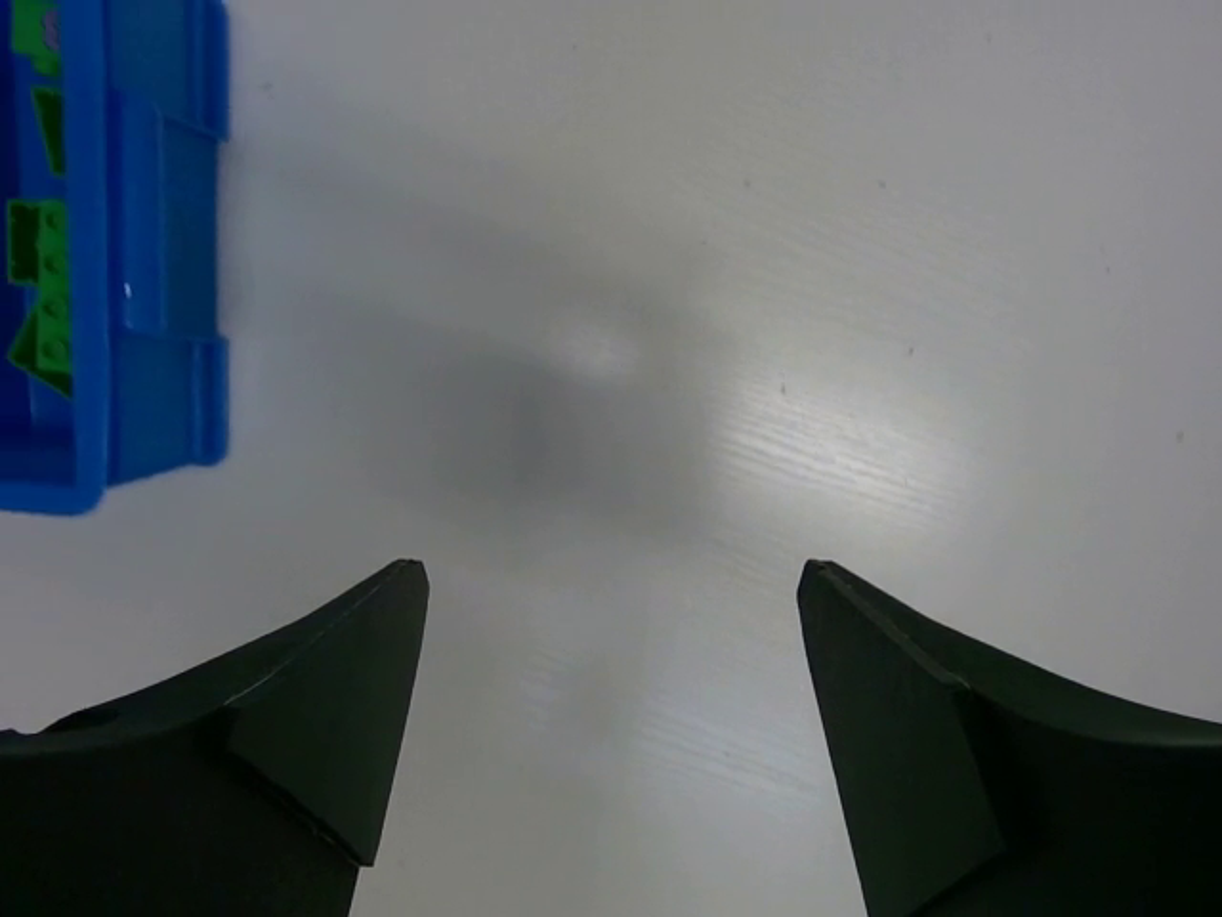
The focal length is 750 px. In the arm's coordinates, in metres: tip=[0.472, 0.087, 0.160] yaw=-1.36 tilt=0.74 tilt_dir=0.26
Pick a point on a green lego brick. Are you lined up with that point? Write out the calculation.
Green lego brick: at (48, 100)
Spot straight below the gripper: (633, 470)
Error right in the image ≈ -0.213 m
Error up in the image ≈ 0.141 m
Image right, in the arm's axes = (cos(yaw), sin(yaw)) = (cos(-1.36), sin(-1.36)) = (0.209, -0.978)
Image up, in the arm's axes = (-sin(yaw), cos(yaw)) = (0.978, 0.209)
Move = error right · image right + error up · image up = -0.213 · (0.209, -0.978) + 0.141 · (0.978, 0.209) = (0.093, 0.238) m
Target = tip + move = (0.472, 0.087) + (0.093, 0.238) = (0.565, 0.325) m
Length of the move = √(0.093² + 0.238²) = 0.256 m
Lined up (within 0.02 m)? 0.256 ≥ 0.02, so no
